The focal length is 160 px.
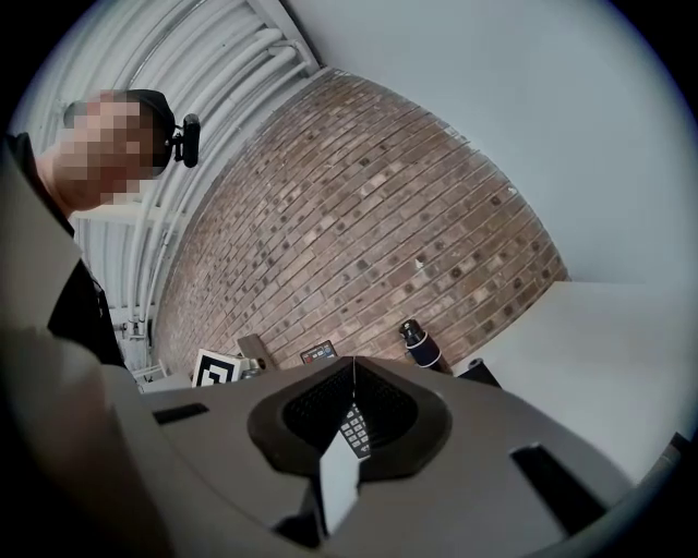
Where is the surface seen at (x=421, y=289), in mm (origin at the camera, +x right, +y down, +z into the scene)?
(243, 50, 572)

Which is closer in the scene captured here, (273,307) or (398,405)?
(398,405)

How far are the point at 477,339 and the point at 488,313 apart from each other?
0.104 m

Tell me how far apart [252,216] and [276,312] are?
54.4cm

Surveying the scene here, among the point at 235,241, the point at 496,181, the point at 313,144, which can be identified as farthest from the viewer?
the point at 235,241

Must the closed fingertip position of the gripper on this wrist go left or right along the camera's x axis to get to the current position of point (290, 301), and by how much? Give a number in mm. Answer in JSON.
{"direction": "left", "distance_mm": 283}

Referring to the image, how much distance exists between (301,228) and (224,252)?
61.2 cm

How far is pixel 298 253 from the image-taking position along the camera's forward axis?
718 mm

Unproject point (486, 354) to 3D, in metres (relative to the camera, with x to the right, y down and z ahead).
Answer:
(0.456, 0.272, 0.449)

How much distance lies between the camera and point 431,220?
1.839 feet

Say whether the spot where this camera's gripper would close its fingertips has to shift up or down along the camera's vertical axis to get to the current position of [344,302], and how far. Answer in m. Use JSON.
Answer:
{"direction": "down", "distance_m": 0.054}

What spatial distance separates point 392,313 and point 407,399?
559 millimetres

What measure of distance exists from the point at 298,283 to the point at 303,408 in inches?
27.23

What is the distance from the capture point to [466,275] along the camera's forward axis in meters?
0.526

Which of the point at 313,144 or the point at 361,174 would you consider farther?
the point at 313,144

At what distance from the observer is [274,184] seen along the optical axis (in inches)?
30.39

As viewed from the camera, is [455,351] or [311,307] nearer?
[455,351]

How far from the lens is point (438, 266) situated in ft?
1.817

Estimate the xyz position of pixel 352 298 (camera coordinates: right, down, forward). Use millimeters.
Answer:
(-4, 88, 644)

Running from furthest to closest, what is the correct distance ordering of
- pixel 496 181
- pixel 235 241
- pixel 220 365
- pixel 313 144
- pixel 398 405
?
pixel 235 241 → pixel 313 144 → pixel 496 181 → pixel 220 365 → pixel 398 405

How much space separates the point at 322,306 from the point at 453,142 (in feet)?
2.940

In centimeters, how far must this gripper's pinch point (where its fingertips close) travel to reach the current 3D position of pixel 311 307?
62.3

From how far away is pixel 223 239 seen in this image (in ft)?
2.946

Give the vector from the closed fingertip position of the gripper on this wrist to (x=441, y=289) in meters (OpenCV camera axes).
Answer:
(0.317, -0.004, 0.445)

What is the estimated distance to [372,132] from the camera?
0.621 meters

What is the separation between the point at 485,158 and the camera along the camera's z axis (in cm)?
48.6

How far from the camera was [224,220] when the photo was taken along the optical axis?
900 millimetres
